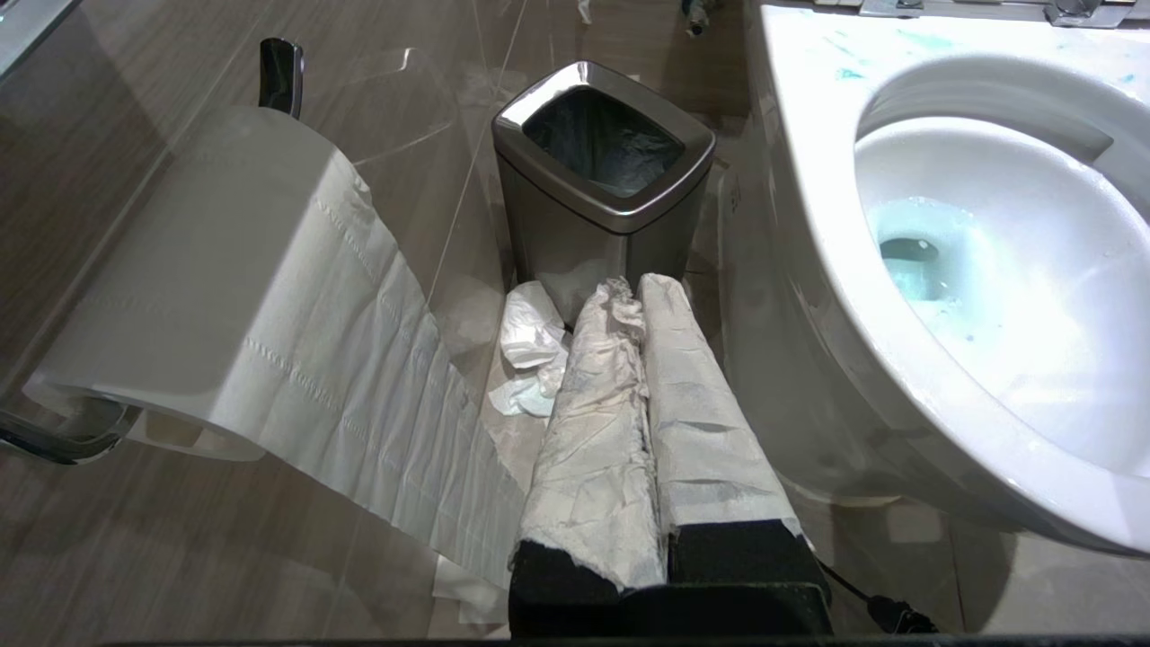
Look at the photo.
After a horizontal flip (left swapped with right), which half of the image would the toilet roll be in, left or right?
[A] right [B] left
A

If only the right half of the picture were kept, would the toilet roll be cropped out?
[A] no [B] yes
B

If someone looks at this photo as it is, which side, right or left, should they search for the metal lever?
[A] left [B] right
A

